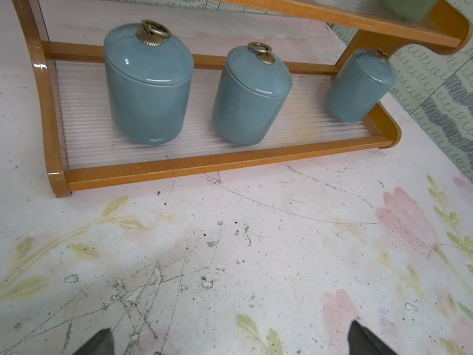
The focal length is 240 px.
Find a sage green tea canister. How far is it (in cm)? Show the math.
Position in the image: (150, 64)
Endpoints: (108, 86), (191, 78)
Size in pixels = sqrt((191 - 108)^2 + (86 - 78)^2) = 83 px
Physical size ≈ 7.2 cm
Distance from the camera = focal length * physical size / size in pixels = 240 * 7.2 / 83 = 20.8 cm
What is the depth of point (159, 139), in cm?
25.3
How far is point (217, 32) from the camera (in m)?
0.446
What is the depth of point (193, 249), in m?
0.240
